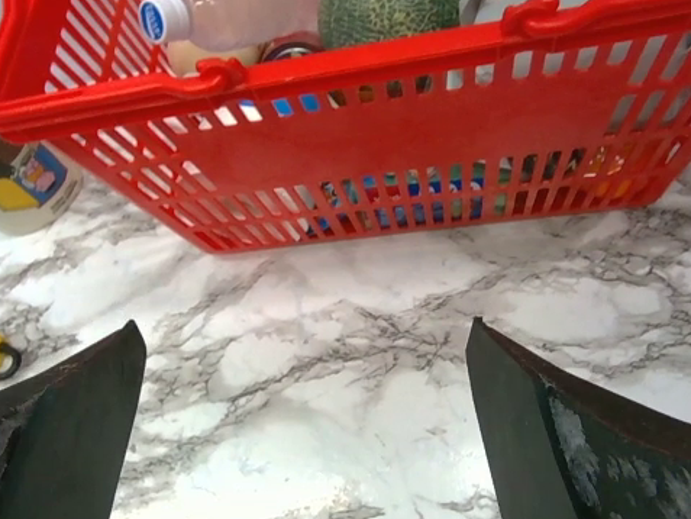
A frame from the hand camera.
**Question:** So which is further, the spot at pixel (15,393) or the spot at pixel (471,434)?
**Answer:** spot at pixel (471,434)

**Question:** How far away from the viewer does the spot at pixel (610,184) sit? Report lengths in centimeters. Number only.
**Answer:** 41.2

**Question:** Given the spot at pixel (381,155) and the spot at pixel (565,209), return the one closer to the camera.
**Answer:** spot at pixel (381,155)

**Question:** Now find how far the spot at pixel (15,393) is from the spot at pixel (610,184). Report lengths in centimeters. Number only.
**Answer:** 40.7

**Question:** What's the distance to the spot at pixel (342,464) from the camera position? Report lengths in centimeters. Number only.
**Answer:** 41.6

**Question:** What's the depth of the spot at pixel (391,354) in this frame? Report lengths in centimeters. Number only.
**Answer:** 44.5

